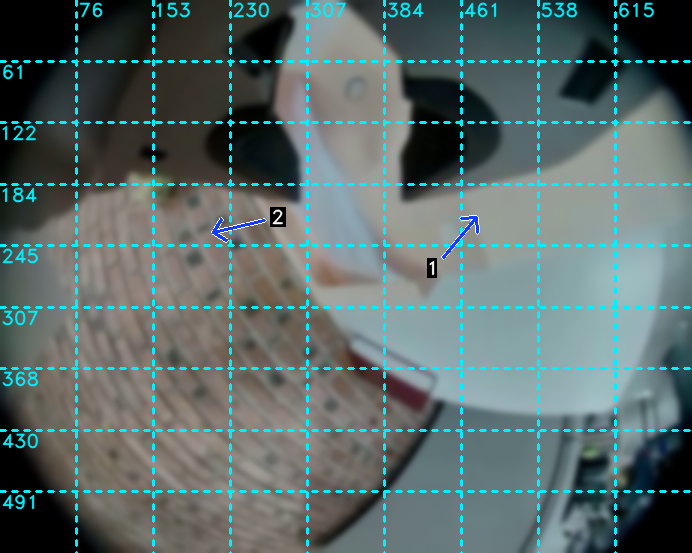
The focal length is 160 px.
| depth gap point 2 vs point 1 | 10.9 inches |
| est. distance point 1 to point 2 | 23.8 inches |
